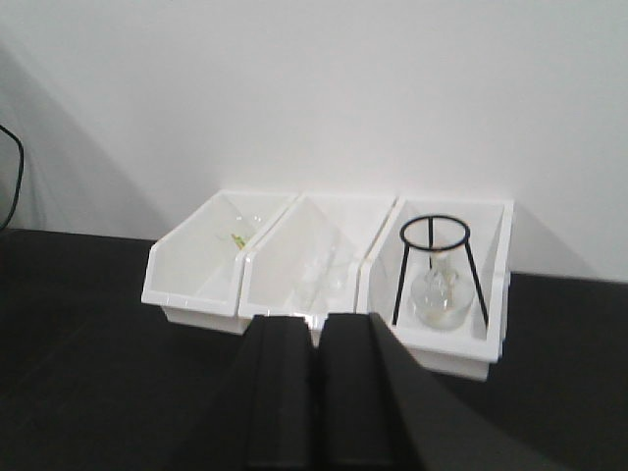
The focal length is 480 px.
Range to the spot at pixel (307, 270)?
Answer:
Maybe 0.775 metres.
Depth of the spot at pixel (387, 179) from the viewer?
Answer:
Somewhere near 0.730 metres.
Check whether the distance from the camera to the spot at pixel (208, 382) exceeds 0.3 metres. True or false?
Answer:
True
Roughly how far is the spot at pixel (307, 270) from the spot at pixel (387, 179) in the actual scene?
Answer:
Around 0.192 metres, point to point.
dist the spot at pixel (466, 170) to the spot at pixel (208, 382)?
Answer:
Best guess: 0.447 metres.
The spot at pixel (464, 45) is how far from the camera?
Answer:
The depth is 0.599 metres.
